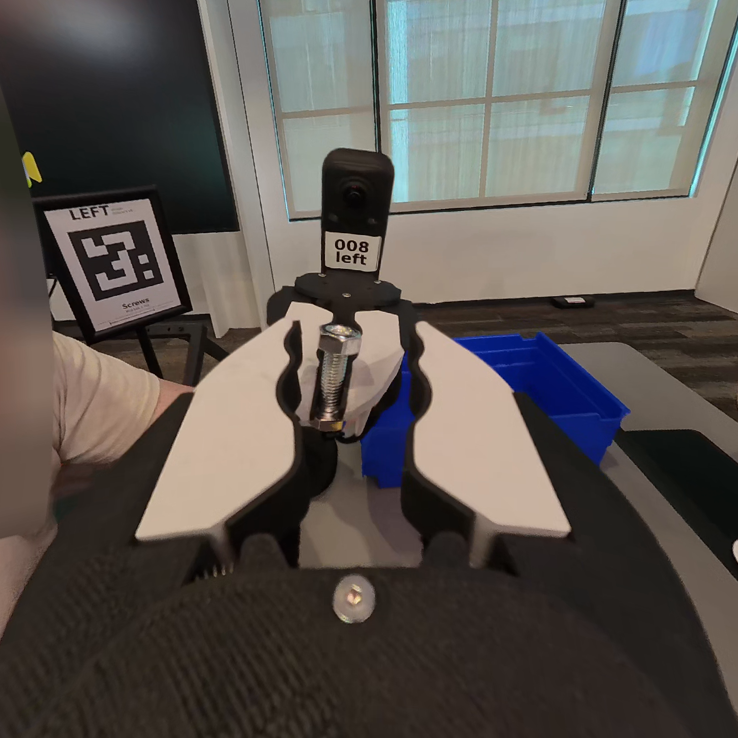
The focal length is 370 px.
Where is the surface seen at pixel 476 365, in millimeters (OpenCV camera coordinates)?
(30, -1, 105)

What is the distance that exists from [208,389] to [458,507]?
0.066m

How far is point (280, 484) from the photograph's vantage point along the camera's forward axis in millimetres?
72

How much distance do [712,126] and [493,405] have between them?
11.909 ft

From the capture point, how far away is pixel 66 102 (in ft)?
3.715

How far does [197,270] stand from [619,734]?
309.4 cm

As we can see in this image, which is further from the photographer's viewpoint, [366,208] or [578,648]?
[366,208]

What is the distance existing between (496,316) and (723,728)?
9.537 feet

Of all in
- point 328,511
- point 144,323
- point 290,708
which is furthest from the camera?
point 144,323

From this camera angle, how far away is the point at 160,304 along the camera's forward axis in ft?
2.952

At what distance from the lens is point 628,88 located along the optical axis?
2359 millimetres

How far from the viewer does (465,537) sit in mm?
69

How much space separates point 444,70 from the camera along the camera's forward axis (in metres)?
2.315

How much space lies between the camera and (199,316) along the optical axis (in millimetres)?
3004

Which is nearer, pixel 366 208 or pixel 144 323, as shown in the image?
pixel 366 208

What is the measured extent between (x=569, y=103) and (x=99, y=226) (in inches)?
116.40

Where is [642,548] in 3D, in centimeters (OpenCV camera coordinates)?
(4.5, 2.9, 6.4)

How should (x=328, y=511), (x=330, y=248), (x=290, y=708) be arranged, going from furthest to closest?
(x=328, y=511), (x=330, y=248), (x=290, y=708)

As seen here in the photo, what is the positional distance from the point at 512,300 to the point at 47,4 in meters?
2.981

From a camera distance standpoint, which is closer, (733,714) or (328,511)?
(733,714)

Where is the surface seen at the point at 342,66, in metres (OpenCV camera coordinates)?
(-0.181, -2.019, 2.302)

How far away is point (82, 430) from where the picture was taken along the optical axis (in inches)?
14.81

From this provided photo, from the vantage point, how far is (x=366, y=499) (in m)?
0.452
